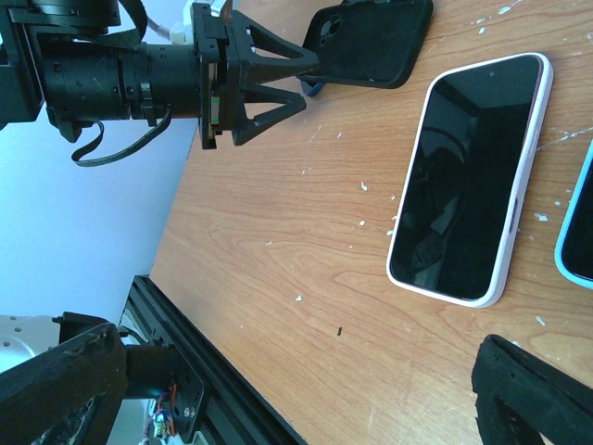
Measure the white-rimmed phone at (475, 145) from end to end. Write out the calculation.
Real size ≈ 15.0 cm
Opposite edges: (440, 297), (495, 59)
Size in pixels = √((495 - 440)² + (297 - 59)²) = 244 px
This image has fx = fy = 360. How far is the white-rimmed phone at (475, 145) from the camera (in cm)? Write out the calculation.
Depth = focal length × real size / size in pixels = 360 × 15.0 / 244 = 22.1 cm
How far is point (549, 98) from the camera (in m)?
0.205
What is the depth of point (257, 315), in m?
0.369
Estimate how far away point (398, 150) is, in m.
0.281
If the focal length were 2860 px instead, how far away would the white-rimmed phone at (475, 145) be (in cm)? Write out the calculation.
Depth = focal length × real size / size in pixels = 2860 × 15.0 / 244 = 175.8 cm
